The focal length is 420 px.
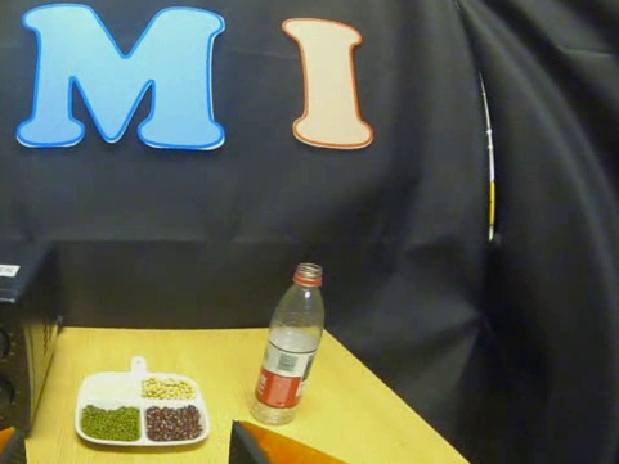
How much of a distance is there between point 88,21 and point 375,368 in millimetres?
925

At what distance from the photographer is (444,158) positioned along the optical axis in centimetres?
85.5

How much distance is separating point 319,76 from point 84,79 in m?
0.407

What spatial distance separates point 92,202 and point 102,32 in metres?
0.318

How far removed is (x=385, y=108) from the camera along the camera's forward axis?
784 mm

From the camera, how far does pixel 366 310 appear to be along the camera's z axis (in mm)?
837

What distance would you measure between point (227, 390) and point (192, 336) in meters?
0.180

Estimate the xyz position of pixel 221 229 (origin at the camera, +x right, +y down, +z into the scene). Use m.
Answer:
(-0.144, -0.005, 0.664)

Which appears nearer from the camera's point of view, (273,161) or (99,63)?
(99,63)

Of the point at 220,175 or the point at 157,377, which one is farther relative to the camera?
the point at 220,175

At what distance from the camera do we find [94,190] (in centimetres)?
55.7

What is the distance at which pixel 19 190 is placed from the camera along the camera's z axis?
0.502 m

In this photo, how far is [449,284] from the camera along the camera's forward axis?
892 mm

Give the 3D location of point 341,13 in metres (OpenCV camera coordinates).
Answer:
(0.121, -0.483, 0.730)

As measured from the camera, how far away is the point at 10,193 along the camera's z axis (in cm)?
49.5

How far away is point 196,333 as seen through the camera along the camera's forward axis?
0.684 m

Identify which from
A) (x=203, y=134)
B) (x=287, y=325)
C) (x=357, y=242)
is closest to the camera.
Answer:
(x=287, y=325)

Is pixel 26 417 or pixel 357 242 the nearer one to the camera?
pixel 26 417

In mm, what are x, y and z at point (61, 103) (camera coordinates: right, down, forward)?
(-347, -232, 506)

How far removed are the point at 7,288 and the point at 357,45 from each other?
2.504 ft

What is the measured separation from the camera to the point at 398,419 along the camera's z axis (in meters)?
0.533

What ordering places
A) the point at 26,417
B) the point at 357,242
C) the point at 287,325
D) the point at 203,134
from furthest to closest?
1. the point at 357,242
2. the point at 203,134
3. the point at 287,325
4. the point at 26,417

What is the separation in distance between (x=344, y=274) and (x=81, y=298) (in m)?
0.484
